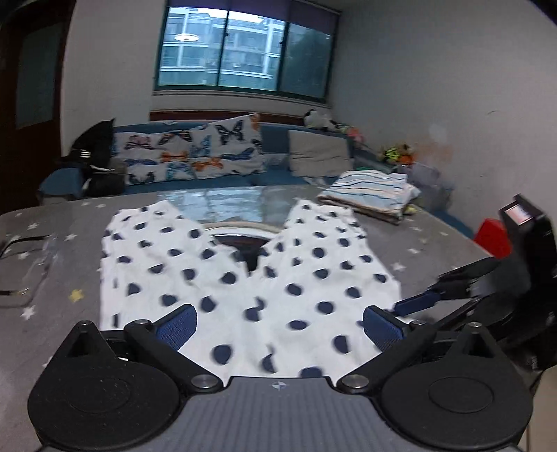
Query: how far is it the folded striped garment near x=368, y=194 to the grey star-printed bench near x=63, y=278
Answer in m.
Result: 0.606 m.
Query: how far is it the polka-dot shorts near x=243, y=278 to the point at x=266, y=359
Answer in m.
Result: 0.112 m.
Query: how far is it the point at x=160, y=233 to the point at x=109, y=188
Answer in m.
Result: 1.175 m.
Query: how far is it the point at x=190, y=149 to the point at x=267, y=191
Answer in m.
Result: 1.342 m.
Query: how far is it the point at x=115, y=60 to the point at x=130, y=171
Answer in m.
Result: 0.962 m.
